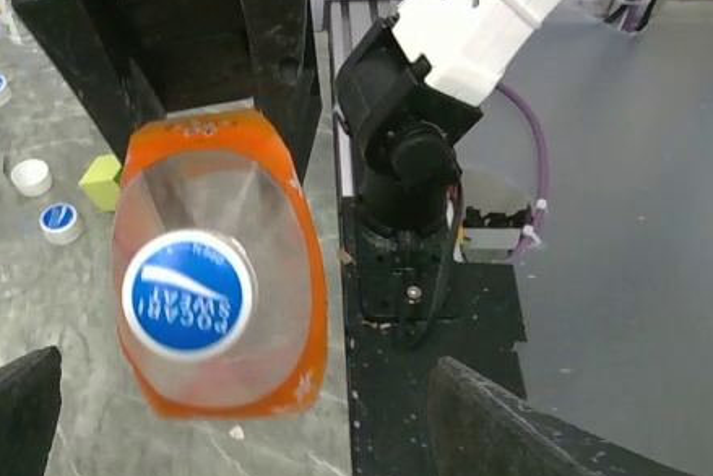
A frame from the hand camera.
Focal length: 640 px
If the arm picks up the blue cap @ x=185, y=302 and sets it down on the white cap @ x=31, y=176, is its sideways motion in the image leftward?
yes
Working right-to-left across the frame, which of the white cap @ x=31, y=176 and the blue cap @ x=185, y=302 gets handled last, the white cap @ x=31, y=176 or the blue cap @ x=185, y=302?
the white cap
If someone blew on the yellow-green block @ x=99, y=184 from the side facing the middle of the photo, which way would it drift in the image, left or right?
left
